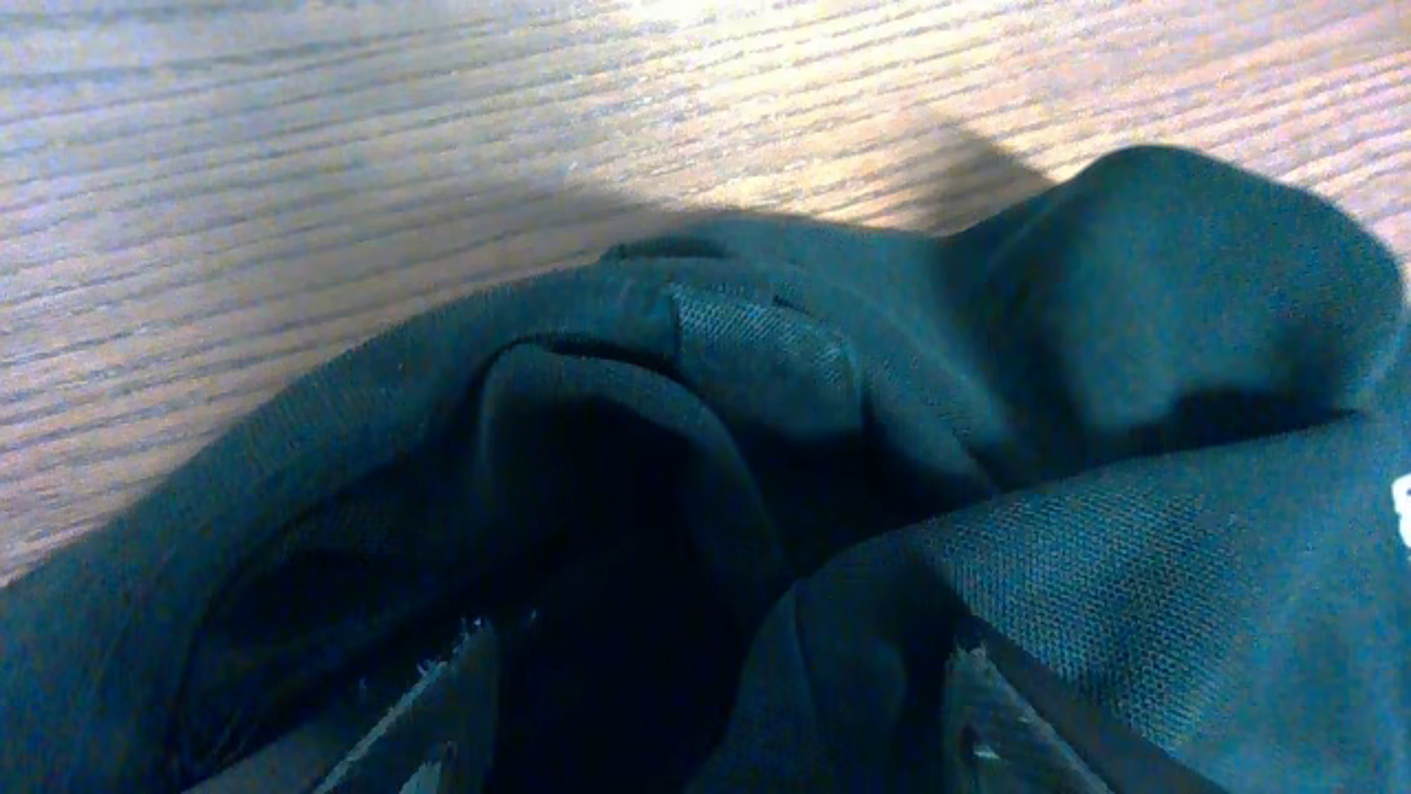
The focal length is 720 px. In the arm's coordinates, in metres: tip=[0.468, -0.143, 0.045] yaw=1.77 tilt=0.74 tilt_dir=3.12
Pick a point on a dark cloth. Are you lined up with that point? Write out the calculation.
Dark cloth: pixel (1103, 331)
Going straight down, the gripper lands at: (660, 632)
Gap right in the picture ≈ 0.090 m
Gap up in the picture ≈ 0.062 m
Picture right, in the arm's axes = (cos(yaw), sin(yaw)) = (cos(1.77), sin(1.77)) = (-0.198, 0.980)
Picture up, in the arm's axes = (-sin(yaw), cos(yaw)) = (-0.980, -0.198)
Move = gap right × picture right + gap up × picture up = 0.090 × (-0.198, 0.980) + 0.062 × (-0.980, -0.198) = (-0.079, 0.076) m
Target = tip + move = (0.468, -0.143) + (-0.079, 0.076) = (0.389, -0.067) m
Length of the move = √((-0.079)² + 0.076²) = 0.110 m
Lined up (within 0.02 m)? 0.110 ≥ 0.02, so no
